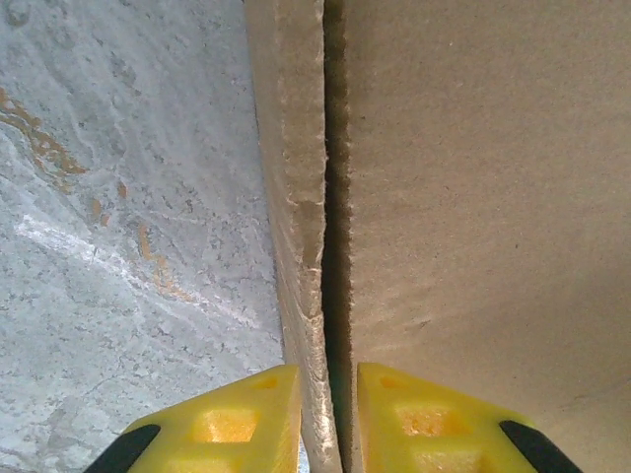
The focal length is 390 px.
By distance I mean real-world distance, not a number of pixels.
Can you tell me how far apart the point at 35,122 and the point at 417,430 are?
0.116 m

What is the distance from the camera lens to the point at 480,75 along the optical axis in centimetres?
12.7

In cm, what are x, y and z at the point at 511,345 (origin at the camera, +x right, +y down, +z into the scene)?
(9.3, 5.3, 18.8)

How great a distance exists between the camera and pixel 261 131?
0.378 ft

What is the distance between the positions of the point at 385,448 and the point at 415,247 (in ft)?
0.328

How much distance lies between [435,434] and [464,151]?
0.323ft

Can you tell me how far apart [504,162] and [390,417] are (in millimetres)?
113

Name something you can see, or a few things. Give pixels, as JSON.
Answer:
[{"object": "raised cardboard wall", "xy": [300, 247]}]

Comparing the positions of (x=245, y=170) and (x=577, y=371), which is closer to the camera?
(x=245, y=170)

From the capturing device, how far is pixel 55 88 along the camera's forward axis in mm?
97

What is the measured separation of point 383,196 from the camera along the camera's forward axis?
0.443ft

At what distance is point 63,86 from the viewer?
97 mm

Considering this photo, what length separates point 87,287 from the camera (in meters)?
0.122

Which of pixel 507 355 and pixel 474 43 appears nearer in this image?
pixel 474 43

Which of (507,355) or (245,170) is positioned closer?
(245,170)

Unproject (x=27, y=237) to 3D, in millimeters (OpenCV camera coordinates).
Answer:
(-84, 0, 110)

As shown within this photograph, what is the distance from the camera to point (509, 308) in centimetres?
17.6

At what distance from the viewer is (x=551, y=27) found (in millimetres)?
126
